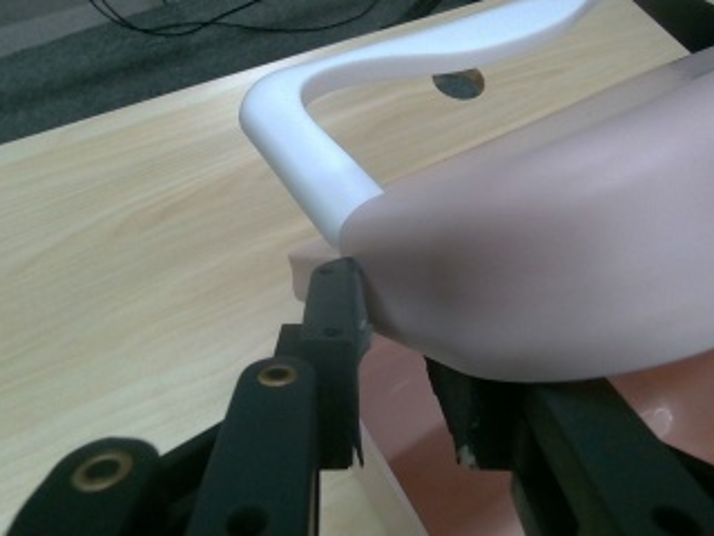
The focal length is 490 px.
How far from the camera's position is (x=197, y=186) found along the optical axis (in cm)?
36.5

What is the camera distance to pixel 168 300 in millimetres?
325

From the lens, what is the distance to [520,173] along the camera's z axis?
65 mm

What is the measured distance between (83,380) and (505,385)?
29.5 centimetres

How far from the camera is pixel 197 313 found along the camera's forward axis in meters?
0.323

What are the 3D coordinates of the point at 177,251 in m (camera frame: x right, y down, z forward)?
(-0.128, -0.012, 0.341)

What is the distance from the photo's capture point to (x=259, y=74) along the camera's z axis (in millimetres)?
420

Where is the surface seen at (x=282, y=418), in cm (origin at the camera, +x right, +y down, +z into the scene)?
(-1.0, 2.0, 6.3)

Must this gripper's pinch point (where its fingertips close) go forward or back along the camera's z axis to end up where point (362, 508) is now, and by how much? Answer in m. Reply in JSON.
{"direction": "forward", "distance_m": 0.170}

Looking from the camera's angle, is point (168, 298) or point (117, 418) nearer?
point (117, 418)

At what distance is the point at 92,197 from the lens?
0.350 m

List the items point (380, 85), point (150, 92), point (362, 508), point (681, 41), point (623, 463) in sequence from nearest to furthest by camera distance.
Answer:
point (623, 463) → point (362, 508) → point (380, 85) → point (681, 41) → point (150, 92)

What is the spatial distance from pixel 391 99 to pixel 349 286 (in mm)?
363

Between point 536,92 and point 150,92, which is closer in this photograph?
point 536,92

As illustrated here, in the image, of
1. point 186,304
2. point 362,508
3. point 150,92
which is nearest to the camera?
point 362,508

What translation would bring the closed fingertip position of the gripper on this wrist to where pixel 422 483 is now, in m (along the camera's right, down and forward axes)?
(0.032, 0.121, 0.175)

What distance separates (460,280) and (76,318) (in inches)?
12.30

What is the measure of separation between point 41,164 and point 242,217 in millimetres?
158

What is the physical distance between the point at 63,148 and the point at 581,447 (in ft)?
1.361

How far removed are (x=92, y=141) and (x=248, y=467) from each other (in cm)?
39.0

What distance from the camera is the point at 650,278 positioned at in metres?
0.063

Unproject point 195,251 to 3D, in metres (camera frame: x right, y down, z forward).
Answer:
(-0.115, -0.012, 0.342)

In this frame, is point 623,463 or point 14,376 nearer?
point 623,463

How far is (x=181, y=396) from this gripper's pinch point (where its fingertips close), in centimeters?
23.0

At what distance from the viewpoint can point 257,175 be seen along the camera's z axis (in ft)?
1.232

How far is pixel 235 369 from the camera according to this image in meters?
0.310

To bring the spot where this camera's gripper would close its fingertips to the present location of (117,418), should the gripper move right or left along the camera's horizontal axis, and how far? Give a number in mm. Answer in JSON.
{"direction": "left", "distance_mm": 153}
